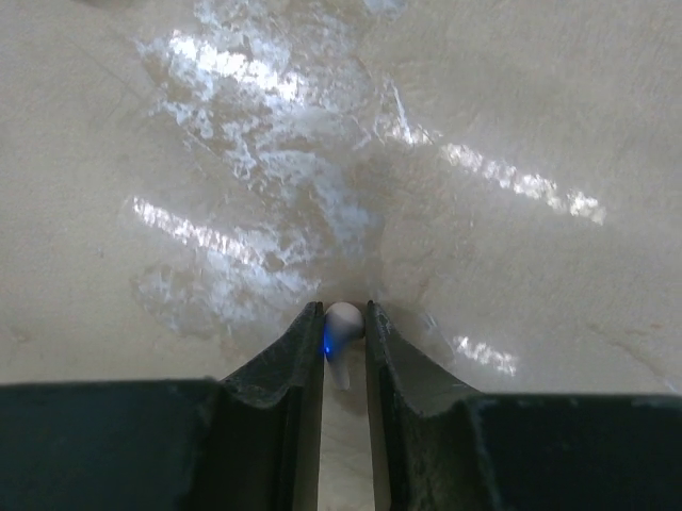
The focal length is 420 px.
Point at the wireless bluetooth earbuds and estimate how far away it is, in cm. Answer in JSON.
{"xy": [341, 325], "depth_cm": 14.5}
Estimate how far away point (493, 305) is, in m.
0.15
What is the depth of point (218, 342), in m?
0.16
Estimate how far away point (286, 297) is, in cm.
15.7
